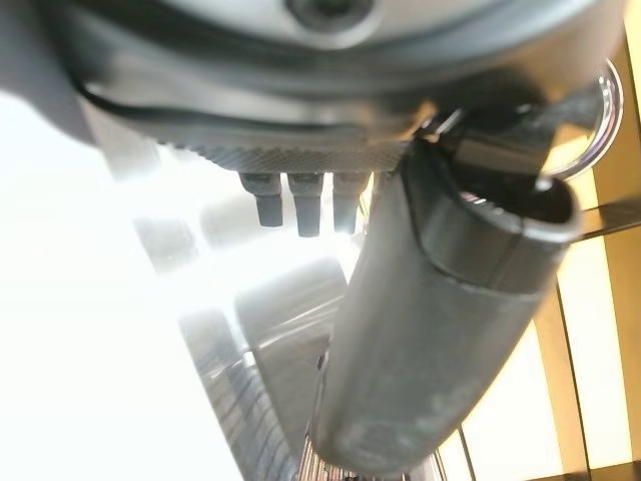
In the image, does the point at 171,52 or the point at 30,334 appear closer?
the point at 171,52

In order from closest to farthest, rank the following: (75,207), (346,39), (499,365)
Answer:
(346,39)
(499,365)
(75,207)

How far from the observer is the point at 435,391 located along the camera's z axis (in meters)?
0.069

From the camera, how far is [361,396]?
0.077 meters

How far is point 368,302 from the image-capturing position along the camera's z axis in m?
0.071

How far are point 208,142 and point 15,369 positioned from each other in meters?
0.118

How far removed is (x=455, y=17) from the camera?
49mm

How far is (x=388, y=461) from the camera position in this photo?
0.293 feet

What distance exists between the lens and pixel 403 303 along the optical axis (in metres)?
0.061

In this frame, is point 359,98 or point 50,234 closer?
point 359,98

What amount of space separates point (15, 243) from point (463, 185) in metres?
0.125

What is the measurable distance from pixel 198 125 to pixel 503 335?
0.080 metres

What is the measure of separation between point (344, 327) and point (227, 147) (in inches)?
2.16

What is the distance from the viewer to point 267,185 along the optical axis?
12.2 centimetres

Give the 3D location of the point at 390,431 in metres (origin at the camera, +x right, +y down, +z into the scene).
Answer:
(0.014, 0.045, 0.078)

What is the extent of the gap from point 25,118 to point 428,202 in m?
0.152

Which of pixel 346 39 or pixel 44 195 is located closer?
pixel 346 39

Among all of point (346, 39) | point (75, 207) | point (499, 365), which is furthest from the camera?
point (75, 207)

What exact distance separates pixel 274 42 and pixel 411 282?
1.84 inches

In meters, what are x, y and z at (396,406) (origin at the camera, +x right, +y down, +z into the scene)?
(0.015, 0.036, 0.073)

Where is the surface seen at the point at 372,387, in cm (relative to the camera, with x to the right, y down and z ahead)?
(0.9, 3.2, 7.4)

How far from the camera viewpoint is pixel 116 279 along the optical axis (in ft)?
0.365

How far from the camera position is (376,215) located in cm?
7.0
